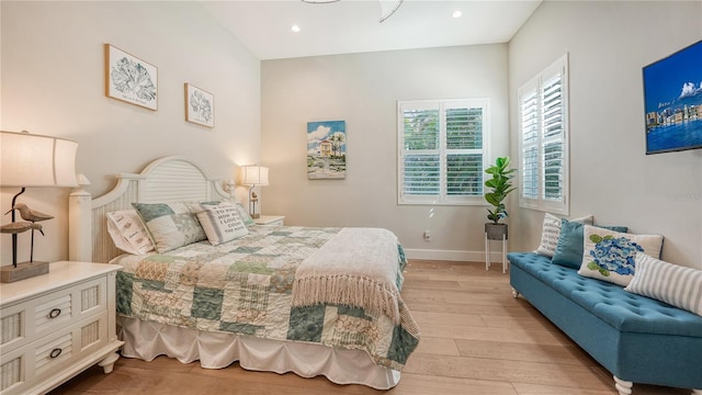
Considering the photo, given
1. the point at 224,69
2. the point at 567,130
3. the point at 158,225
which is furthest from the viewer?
the point at 224,69

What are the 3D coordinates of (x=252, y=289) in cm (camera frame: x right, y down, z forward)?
(-59, 55, 164)

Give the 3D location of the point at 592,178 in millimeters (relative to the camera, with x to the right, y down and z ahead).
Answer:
(2071, -164, 2361)

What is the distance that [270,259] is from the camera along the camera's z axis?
5.96 feet

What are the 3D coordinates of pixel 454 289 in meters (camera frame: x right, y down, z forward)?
(1.13, 0.99, 2.99)

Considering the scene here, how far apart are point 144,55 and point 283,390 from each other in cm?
286

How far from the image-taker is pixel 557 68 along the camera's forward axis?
2.81 m

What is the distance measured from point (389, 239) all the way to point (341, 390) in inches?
47.3

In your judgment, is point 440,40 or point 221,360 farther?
point 440,40

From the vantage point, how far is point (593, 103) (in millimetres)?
2332

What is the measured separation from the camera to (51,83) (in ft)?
5.76

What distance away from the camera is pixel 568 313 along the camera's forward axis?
1871mm

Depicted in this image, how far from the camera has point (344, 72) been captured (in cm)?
424

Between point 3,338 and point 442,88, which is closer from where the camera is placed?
point 3,338

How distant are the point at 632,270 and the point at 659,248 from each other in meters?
0.20

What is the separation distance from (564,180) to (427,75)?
2337 millimetres

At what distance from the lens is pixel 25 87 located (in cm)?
163

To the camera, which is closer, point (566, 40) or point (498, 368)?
point (498, 368)

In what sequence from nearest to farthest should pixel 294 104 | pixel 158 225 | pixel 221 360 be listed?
1. pixel 221 360
2. pixel 158 225
3. pixel 294 104

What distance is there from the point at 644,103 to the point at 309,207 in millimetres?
3720

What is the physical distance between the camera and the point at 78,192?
183 cm

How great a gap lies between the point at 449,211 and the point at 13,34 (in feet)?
14.3

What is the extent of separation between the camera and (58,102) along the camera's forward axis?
70.7 inches
